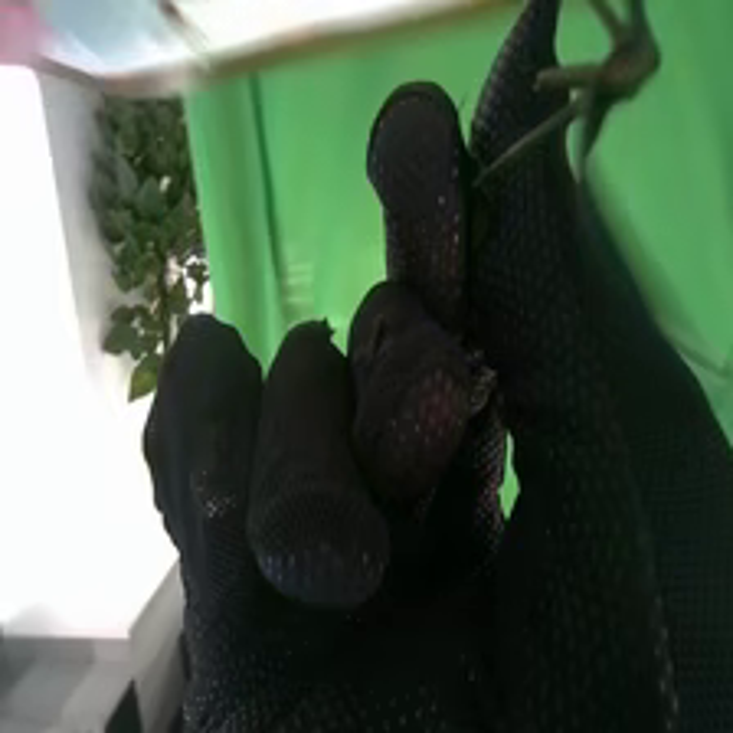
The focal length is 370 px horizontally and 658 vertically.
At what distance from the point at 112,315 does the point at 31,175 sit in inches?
25.26

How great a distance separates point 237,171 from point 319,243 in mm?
302

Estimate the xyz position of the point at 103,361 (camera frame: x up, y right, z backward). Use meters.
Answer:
(0.010, -1.893, -2.600)

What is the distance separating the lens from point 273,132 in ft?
3.834

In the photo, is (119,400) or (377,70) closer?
(377,70)

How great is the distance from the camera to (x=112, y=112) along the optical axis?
98.65 inches

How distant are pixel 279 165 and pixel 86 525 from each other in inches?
99.33

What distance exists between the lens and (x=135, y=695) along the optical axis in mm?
2843

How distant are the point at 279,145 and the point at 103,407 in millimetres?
2254

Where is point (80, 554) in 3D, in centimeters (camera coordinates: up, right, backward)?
(-78.7, -212.7, -268.8)

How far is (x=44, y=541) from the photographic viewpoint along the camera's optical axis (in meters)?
2.625

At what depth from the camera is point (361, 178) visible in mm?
1143

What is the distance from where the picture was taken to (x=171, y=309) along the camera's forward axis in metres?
2.823

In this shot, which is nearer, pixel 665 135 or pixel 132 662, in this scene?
pixel 665 135

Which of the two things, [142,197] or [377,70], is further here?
[142,197]

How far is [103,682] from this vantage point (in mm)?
2779

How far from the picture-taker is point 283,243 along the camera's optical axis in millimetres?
1220

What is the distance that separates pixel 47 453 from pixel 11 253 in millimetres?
763

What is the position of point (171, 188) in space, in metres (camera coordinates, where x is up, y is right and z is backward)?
(0.698, -1.398, -2.591)

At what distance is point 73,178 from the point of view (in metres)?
2.410

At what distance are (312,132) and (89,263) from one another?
2202 millimetres
